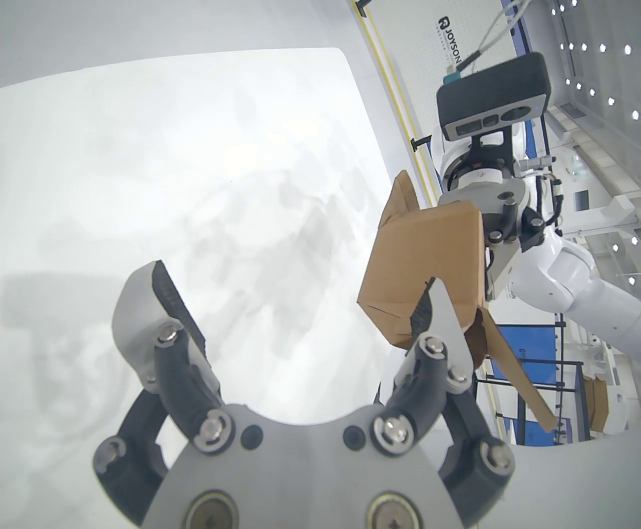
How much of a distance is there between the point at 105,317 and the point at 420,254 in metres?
0.24

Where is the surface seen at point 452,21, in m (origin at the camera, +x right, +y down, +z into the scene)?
(1.279, -2.154, 1.883)

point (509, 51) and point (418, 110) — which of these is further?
point (418, 110)

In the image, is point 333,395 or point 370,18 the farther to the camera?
point 370,18

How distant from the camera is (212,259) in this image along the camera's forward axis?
9.57 inches

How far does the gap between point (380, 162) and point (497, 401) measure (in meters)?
4.95

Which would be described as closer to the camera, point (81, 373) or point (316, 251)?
point (81, 373)

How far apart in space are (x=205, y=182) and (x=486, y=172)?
0.28 metres

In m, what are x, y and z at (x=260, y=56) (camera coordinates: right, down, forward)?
(-0.063, -0.291, 0.315)

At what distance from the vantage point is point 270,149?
31.7cm

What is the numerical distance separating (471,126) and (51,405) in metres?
0.35

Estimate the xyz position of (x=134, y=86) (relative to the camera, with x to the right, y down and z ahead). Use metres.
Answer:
(-0.153, -0.162, 0.199)

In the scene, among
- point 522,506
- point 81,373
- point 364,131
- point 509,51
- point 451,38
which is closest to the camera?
point 81,373

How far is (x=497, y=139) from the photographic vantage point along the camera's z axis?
0.22 meters

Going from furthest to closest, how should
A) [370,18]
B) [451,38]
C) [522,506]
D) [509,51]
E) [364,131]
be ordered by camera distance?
[370,18] > [451,38] > [509,51] > [364,131] > [522,506]

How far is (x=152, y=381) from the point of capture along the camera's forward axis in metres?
0.07

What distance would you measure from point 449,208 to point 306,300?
21.5 cm

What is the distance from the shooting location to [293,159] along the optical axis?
0.35 meters

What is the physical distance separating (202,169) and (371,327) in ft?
1.32

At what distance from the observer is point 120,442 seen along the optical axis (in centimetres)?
6.3

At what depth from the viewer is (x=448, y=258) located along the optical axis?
15.9cm

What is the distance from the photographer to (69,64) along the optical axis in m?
0.60

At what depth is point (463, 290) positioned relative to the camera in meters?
0.14
